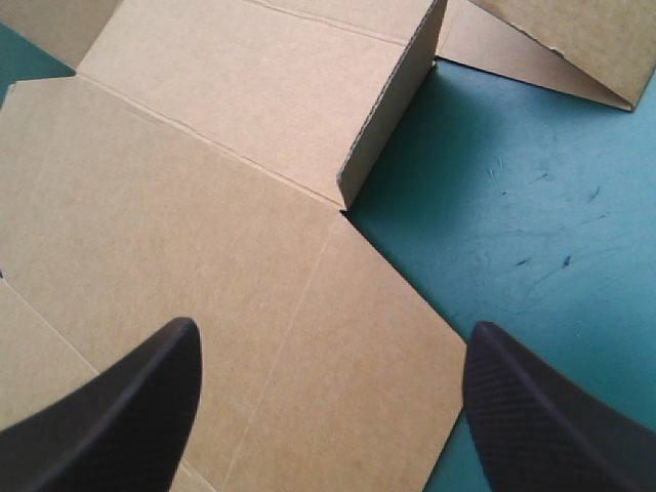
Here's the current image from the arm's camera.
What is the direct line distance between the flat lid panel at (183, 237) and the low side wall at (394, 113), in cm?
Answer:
Roughly 16.3 cm
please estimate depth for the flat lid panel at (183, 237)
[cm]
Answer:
Roughly 33.2 cm
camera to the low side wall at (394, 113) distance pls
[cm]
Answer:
Roughly 25.2 cm
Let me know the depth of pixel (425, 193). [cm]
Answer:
Roughly 26.6 cm
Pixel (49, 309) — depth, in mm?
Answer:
Roughly 380 mm
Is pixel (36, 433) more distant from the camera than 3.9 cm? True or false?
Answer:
True
